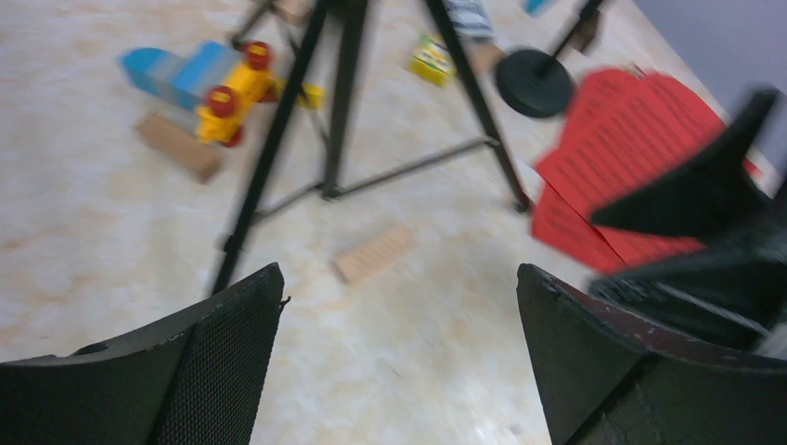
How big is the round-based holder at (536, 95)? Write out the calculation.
True size ~ 10.1 cm
Opposite edges: (500, 61), (567, 105)
Apparent size = sqrt((567 - 500)**2 + (105 - 61)**2) = 80 px
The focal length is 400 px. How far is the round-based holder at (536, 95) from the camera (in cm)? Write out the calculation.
Depth = focal length * true size / apparent size = 400 * 10.1 / 80 = 50.5 cm
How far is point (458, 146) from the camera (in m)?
0.46
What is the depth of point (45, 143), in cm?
35.4
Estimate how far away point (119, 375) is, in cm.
6.2
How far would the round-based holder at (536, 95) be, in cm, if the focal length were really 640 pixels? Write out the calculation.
Depth = focal length * true size / apparent size = 640 * 10.1 / 80 = 80.8 cm
